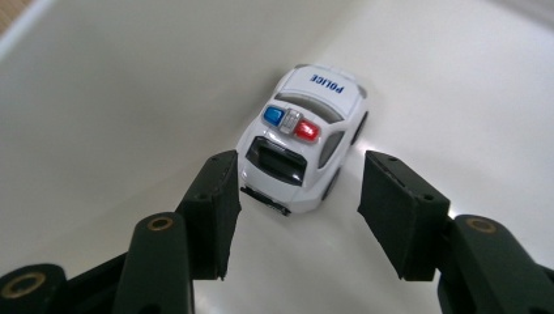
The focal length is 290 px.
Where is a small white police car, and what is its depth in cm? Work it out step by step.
Position in the image: (297, 140)
Endpoints: (259, 115), (344, 158)
Apparent span = √((344 − 259)² + (158 − 115)²) = 95 px
Real span ≈ 3.8 cm
Depth = focal length × real span / apparent span = 290 × 3.8 / 95 = 11.6 cm
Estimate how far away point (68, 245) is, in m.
0.11
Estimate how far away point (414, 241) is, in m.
0.07
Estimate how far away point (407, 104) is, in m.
0.13
